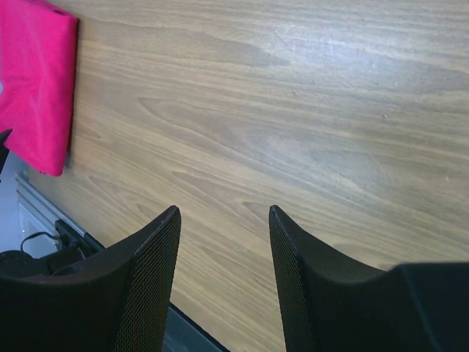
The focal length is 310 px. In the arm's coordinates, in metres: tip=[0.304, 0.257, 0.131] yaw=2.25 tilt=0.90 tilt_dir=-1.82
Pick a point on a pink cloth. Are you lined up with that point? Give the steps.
Pink cloth: at (36, 33)
Where the gripper would land if lowered vertically: (317, 172)
Offset right in the picture ≈ -0.390 m
Offset up in the picture ≈ 0.159 m
Picture right, in the arm's axes = (cos(yaw), sin(yaw)) = (cos(2.25), sin(2.25)) = (-0.628, 0.778)
Picture up, in the arm's axes = (-sin(yaw), cos(yaw)) = (-0.778, -0.628)
Move = offset right × picture right + offset up × picture up = -0.390 × (-0.628, 0.778) + 0.159 × (-0.778, -0.628) = (0.121, -0.403) m
Target = tip + move = (0.304, 0.257) + (0.121, -0.403) = (0.425, -0.146) m
Length of the move = √(0.121² + (-0.403)²) = 0.421 m
Lined up (within 0.02 m)? 0.421 ≥ 0.02, so no
